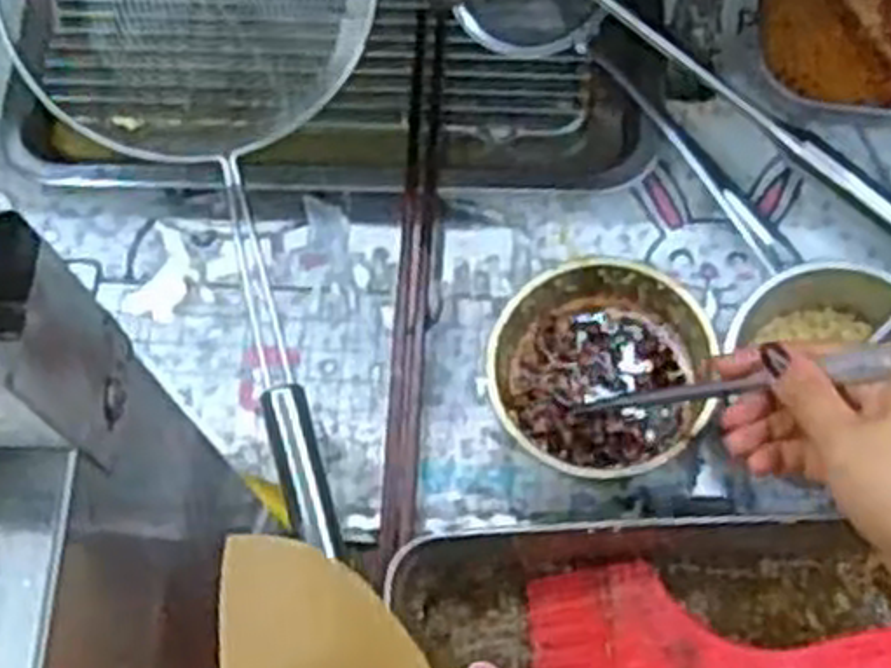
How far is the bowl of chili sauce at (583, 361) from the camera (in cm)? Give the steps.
Endpoints: (486, 360), (712, 360)
True size ≈ 10.7 cm
Size in the image = 712 - 486 = 226 px
Focal length ≈ 1310 px
Distance from the camera = focal length × true size / size in the image = 1310 × 10.7 / 226 = 62.0 cm
